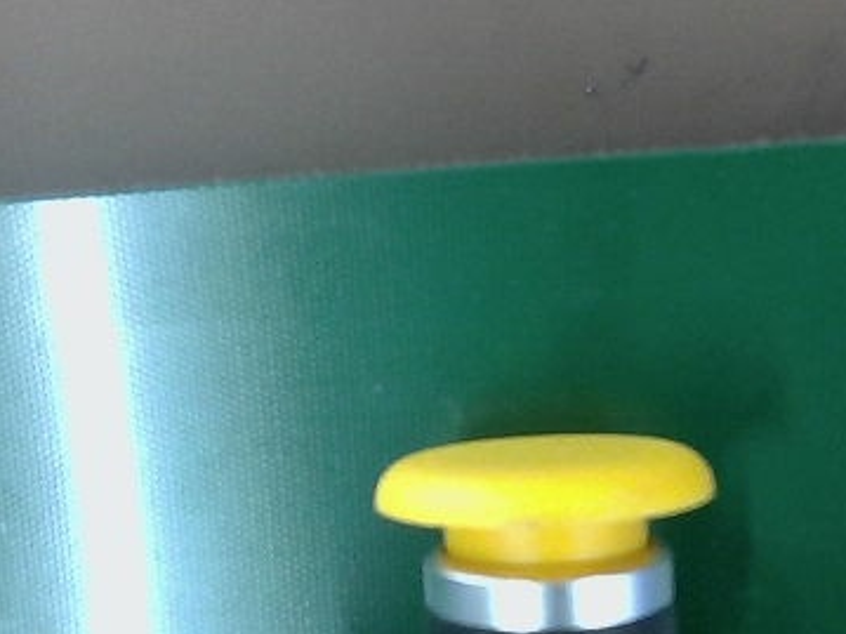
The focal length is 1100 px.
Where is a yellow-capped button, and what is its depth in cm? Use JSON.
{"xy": [554, 503], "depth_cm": 12.9}
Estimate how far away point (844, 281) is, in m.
0.142
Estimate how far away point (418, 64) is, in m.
0.219
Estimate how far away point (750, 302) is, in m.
0.144
